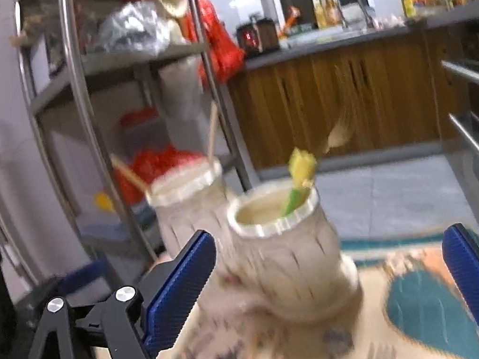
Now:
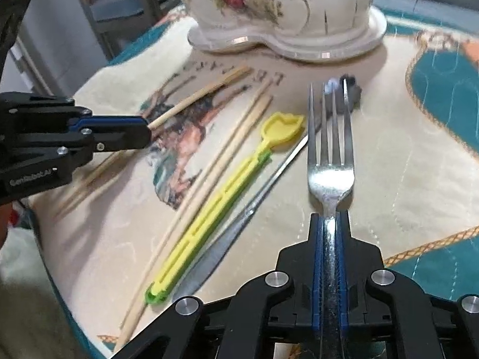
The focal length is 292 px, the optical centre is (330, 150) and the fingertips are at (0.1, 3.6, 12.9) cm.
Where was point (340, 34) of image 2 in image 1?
[324, 298]
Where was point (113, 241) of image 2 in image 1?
out of view
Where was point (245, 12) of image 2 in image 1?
[244, 288]
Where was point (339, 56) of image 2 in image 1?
[328, 315]
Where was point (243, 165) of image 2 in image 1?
out of view
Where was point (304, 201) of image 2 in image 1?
out of view
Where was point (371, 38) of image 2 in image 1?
[349, 292]
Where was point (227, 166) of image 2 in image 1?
out of view
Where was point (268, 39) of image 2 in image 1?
[268, 307]
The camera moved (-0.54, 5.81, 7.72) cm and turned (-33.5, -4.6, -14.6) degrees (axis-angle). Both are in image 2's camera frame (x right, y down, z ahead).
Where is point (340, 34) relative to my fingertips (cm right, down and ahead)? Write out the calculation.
Match in image 1: (324, 298)
Lens distortion: too large to triangulate
Depth by eye ≈ 19.1 cm
Right of the camera ≈ 0.7 cm
Down from the camera ≈ -8.1 cm
From the fingertips = (right, down, depth) − fingertips = (0.7, -8.1, 19.1) − (0.1, 3.6, 12.9) = (0.6, -11.7, 6.2) cm
Between the fingers? no
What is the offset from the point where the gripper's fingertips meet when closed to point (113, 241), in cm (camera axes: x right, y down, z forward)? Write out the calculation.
Match in image 1: out of view, so can't triangulate
Depth by eye ≈ 13.3 cm
Right of the camera ≈ -13.1 cm
Down from the camera ≈ 5.5 cm
From the fingertips = (right, down, depth) − fingertips = (-13.1, 5.5, 13.3) − (0.1, 3.6, 12.9) = (-13.2, 1.9, 0.4) cm
Between the fingers? no
